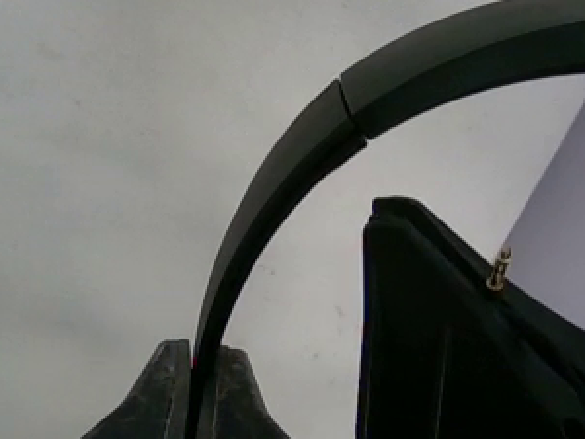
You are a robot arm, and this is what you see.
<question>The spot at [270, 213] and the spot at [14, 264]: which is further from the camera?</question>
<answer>spot at [14, 264]</answer>
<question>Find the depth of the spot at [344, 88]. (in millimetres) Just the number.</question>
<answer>115</answer>
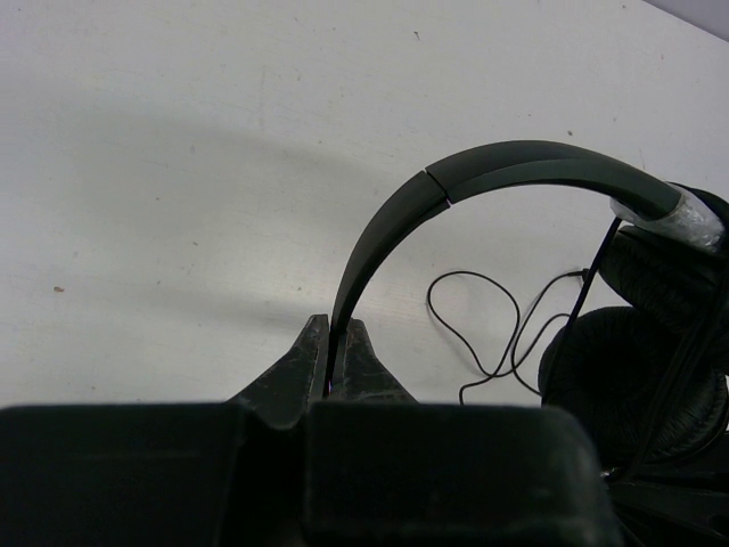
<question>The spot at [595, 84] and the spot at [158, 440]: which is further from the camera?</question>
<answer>spot at [595, 84]</answer>
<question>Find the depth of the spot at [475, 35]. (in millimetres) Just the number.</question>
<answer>484</answer>
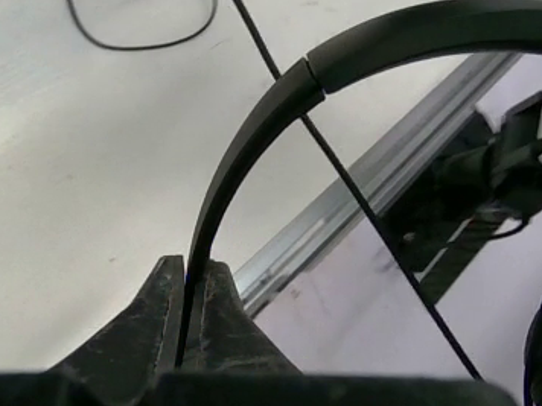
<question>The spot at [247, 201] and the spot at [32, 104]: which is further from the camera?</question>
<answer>spot at [247, 201]</answer>
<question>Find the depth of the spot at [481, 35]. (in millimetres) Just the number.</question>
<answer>101</answer>
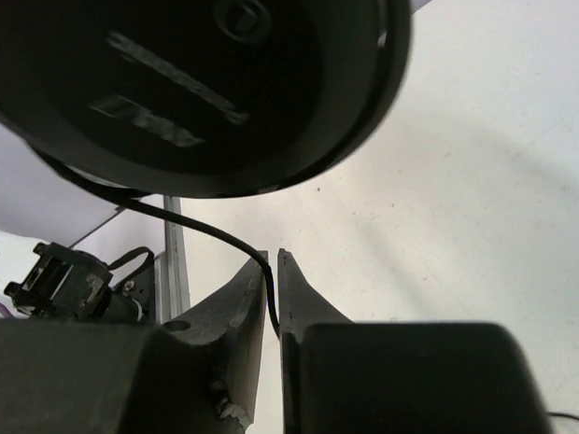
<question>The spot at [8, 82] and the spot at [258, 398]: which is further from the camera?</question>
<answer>spot at [258, 398]</answer>
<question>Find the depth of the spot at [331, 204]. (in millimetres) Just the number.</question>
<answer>436</answer>
